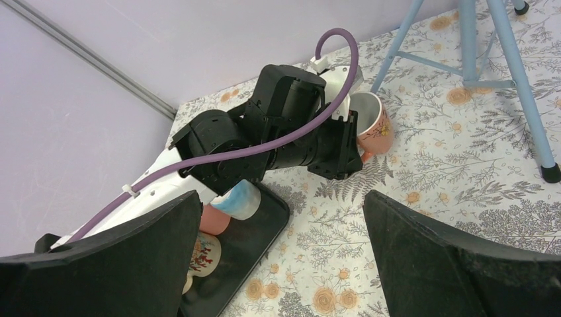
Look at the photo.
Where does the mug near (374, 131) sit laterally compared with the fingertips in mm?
Close to 137 millimeters to the right.
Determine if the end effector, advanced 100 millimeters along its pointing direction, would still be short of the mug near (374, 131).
Yes
